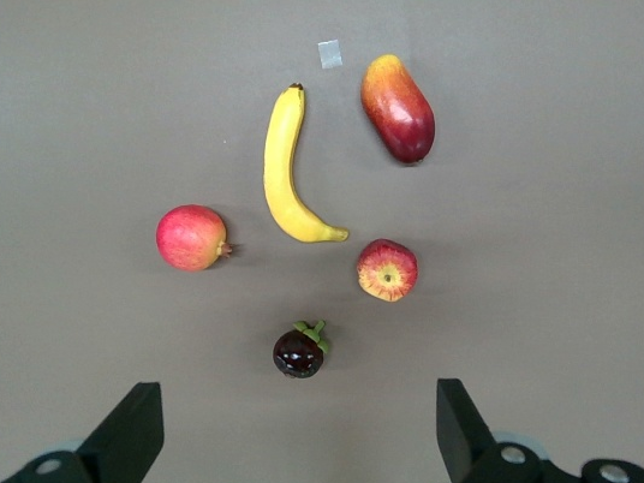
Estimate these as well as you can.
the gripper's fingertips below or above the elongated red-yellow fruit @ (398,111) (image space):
below
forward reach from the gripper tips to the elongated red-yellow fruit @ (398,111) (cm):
34.0
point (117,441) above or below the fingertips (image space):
below
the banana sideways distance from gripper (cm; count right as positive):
-3.5
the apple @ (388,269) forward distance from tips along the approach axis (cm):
35.0
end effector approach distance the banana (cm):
37.7
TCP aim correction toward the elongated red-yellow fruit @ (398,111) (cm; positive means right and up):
8.0, 14.3
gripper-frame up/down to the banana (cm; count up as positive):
2.9
